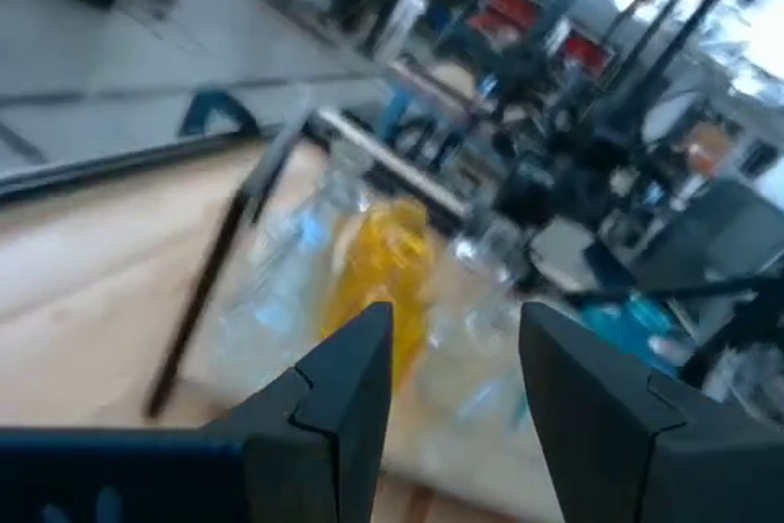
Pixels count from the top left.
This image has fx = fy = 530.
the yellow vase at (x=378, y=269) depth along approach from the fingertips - 0.256 meters
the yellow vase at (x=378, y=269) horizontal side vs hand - left
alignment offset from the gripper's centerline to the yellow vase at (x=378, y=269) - left 0.038 meters and down 0.100 meters
